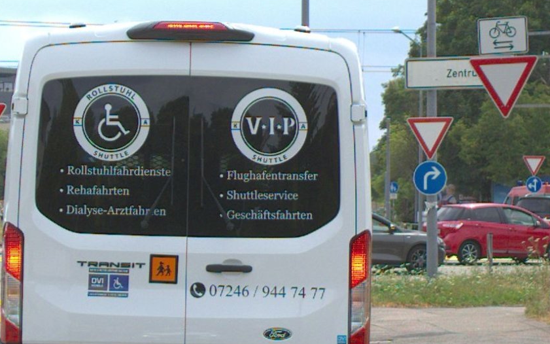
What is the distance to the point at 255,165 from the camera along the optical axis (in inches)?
443

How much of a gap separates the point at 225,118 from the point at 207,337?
109cm

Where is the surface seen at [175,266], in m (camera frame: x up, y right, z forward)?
(-0.47, -0.49, 11.12)

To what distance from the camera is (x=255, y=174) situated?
1126 centimetres

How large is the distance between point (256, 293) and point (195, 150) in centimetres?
78

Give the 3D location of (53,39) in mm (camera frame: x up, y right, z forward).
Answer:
(666, -1124, 11357)

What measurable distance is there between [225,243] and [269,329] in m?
0.50

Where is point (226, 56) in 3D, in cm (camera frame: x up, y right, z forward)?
(58, -25, 1129)

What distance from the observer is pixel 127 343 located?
11.1 m

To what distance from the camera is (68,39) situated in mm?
11353

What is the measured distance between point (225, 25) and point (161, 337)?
5.21 ft

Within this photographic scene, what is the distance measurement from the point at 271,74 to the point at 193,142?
0.52 meters

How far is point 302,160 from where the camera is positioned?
11.3m

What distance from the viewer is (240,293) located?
440 inches

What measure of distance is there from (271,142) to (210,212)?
465 millimetres

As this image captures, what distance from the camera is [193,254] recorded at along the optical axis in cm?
1121

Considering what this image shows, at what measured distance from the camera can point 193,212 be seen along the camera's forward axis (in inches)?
440

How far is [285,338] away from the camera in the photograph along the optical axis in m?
11.1
